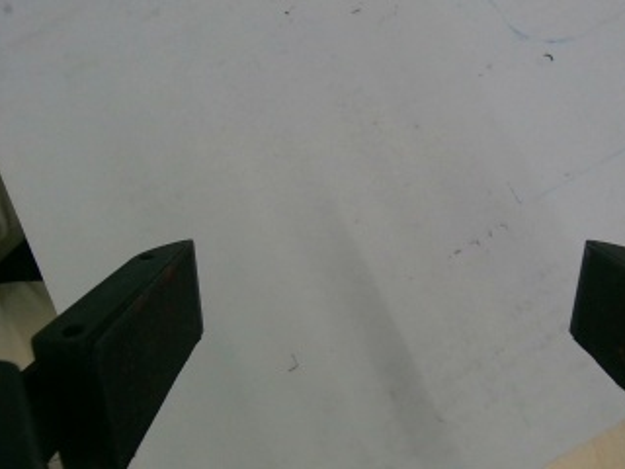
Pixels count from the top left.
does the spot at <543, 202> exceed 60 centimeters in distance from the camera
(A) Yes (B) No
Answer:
B
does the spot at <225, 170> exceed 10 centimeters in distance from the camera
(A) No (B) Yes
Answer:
B
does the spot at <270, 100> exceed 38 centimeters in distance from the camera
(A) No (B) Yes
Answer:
A
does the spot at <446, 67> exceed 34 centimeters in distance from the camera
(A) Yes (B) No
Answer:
B
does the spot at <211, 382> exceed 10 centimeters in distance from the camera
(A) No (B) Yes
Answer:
B
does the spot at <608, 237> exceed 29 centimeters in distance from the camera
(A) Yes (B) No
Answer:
B
